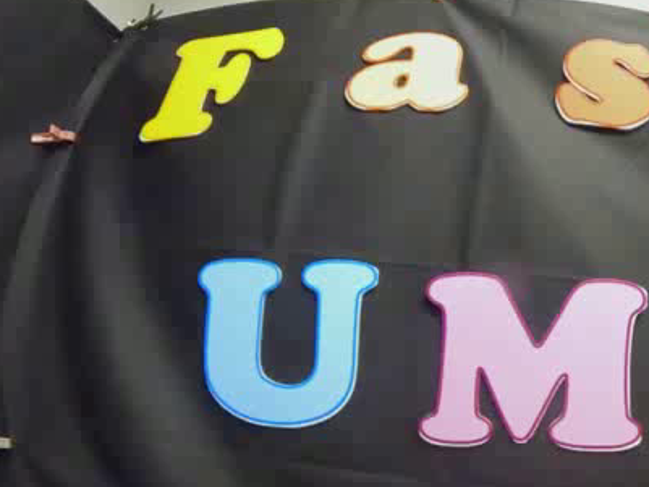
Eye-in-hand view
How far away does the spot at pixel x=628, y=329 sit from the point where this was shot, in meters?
About 0.742 meters
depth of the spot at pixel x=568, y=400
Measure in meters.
About 0.725 meters
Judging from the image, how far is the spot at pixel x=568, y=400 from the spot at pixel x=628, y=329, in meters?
About 0.172 meters
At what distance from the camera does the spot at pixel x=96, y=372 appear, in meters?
About 0.967 meters
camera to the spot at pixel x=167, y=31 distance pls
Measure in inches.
About 53.1 inches
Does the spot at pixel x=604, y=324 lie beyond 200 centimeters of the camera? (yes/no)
No
